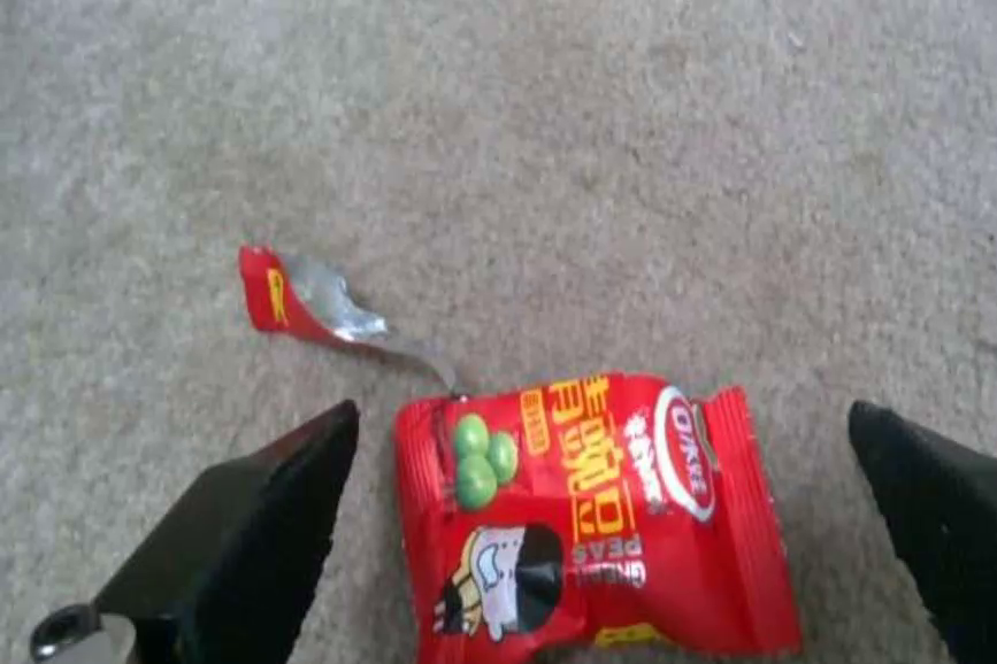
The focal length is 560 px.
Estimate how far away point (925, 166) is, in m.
0.153
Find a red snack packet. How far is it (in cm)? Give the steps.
Position in the image: (587, 527)
Endpoints: (408, 572), (770, 497)
Span in the image = √((770 − 408)² + (572 − 497)²) = 370 px
Actual span ≈ 7.4 cm
Depth = focal length × actual span / span in the image = 560 × 7.4 / 370 = 11.2 cm
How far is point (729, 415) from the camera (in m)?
0.119
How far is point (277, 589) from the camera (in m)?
0.088
